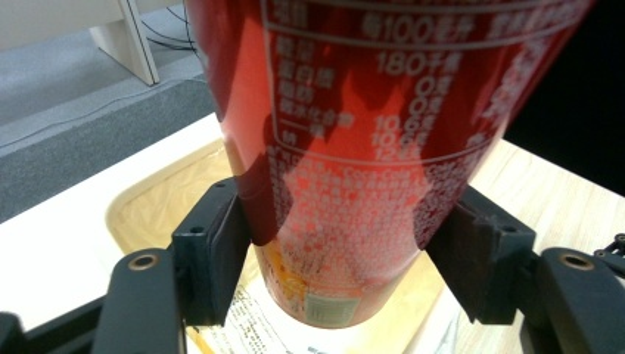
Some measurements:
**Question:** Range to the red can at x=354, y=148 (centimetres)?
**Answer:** About 4.9 cm

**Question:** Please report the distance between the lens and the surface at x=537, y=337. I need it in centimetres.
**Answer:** About 6.5 cm

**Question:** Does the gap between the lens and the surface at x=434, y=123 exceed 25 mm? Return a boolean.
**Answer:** True

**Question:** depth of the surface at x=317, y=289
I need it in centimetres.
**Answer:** About 8.2 cm

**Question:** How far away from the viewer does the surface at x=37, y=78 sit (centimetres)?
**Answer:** About 153.2 cm

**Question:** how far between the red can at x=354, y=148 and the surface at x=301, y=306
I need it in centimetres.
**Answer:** About 6.0 cm

